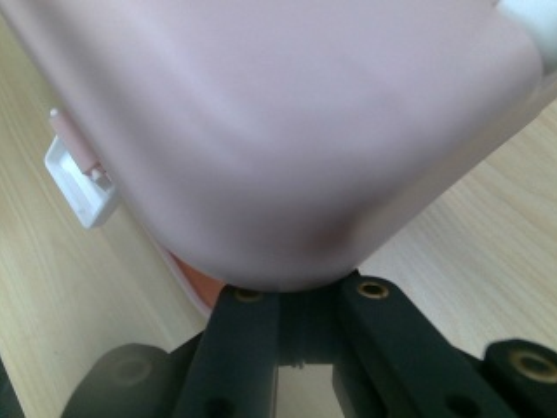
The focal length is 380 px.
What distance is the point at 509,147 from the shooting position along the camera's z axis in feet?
0.88

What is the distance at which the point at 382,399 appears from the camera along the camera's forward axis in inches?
2.43

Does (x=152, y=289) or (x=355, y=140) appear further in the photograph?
(x=152, y=289)

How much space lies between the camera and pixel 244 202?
0.249 ft

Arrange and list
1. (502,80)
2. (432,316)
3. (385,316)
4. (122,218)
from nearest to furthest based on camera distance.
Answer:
(385,316), (502,80), (432,316), (122,218)

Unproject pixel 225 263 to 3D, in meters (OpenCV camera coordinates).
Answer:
(-0.012, 0.012, 0.082)

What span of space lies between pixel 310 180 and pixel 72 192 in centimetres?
14.0

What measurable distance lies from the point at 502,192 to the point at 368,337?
0.24 metres

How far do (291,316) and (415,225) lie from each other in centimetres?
19.8

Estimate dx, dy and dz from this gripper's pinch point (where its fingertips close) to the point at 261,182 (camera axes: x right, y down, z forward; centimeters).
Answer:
(-0.5, -1.2, -3.8)

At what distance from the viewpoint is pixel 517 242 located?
0.25 metres

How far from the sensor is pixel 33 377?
250mm

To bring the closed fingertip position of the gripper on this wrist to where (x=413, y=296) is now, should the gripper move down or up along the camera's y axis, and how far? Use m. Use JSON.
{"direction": "down", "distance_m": 0.050}

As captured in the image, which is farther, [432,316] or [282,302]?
[432,316]

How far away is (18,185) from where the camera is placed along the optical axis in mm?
288

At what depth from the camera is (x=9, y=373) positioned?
25.2 cm

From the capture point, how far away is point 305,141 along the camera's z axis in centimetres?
7.5

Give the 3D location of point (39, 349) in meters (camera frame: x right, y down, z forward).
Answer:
(-0.169, 0.099, 0.255)

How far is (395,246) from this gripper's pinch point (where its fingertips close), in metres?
0.16

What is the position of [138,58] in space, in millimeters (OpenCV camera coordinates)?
(-32, -34, 83)

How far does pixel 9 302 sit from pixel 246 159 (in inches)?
11.08

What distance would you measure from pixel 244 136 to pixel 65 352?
0.25 meters

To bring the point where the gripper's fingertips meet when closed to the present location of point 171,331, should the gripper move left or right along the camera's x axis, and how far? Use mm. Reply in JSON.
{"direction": "left", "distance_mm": 74}

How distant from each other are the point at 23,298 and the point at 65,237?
2.07 inches

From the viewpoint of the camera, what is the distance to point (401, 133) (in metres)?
0.08

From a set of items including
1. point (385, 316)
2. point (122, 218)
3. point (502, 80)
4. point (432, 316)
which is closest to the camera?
point (385, 316)

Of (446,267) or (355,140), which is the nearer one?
(355,140)
